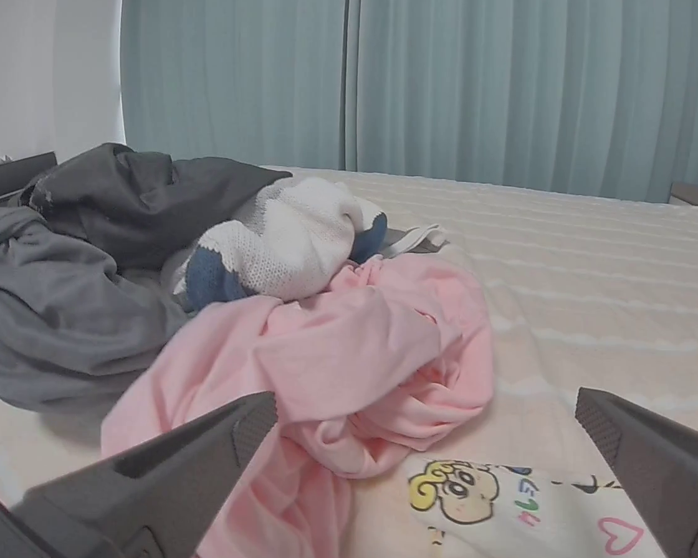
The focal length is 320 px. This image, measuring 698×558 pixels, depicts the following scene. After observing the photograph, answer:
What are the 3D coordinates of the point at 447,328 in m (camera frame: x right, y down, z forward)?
(0.057, 0.030, 0.185)

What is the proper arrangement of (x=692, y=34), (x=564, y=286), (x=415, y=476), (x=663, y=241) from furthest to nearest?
(x=692, y=34) > (x=663, y=241) > (x=564, y=286) > (x=415, y=476)

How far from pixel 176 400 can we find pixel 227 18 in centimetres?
175.1

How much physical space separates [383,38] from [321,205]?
112.9cm

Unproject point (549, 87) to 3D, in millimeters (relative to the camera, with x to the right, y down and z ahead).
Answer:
(684, -675, 862)

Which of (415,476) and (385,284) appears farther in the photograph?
(385,284)

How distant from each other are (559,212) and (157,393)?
0.741 meters

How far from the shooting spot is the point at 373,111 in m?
1.159

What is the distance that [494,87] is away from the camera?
0.940m

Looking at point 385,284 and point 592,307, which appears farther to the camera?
point 592,307

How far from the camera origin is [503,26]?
2.714ft

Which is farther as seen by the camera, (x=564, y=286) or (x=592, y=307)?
(x=564, y=286)

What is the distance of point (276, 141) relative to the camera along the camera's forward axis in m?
1.381

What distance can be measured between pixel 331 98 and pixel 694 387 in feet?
4.466

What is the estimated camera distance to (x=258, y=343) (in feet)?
0.446

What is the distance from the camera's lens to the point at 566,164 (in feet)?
3.137

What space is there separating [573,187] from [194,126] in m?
1.844

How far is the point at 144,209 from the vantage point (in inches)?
8.12

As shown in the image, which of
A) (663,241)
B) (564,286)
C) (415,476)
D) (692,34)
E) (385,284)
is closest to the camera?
(415,476)

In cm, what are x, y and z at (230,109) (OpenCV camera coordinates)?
(-60.0, -78.7, 142.1)

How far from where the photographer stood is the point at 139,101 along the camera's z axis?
1647 mm

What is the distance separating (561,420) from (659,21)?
1418 mm

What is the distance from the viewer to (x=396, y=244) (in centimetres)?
43.0
